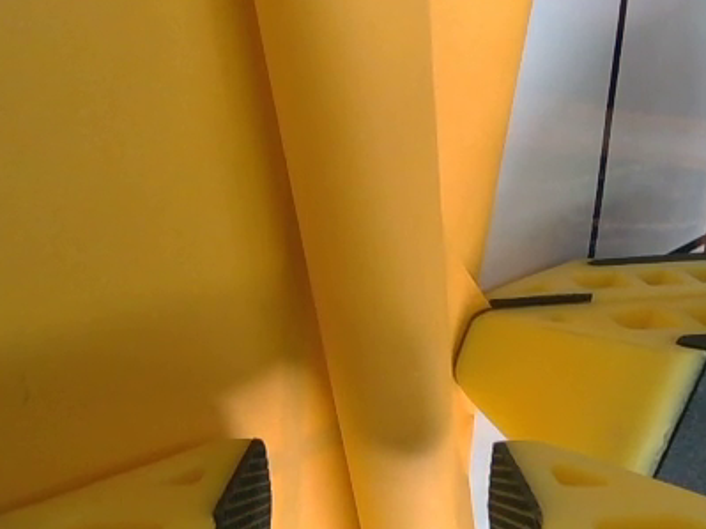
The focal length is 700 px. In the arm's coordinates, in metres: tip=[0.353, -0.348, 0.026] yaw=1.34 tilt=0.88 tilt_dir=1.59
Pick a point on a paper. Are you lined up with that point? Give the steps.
Paper: pixel (345, 144)
Where the gripper would land if lowered straight down: (293, 428)
Error right in the image ≈ -0.002 m
Error up in the image ≈ 0.045 m
Image right, in the arm's axes = (cos(yaw), sin(yaw)) = (cos(1.34), sin(1.34)) = (0.229, 0.973)
Image up, in the arm's axes = (-sin(yaw), cos(yaw)) = (-0.973, 0.229)
Move = error right × image right + error up × image up = -0.002 × (0.229, 0.973) + 0.045 × (-0.973, 0.229) = (-0.044, 0.008) m
Goal = tip + move = (0.353, -0.348) + (-0.044, 0.008) = (0.309, -0.340) m
Length of the move = √((-0.044)² + 0.008²) = 0.045 m
Lined up (within 0.02 m)? 0.045 ≥ 0.02, so no
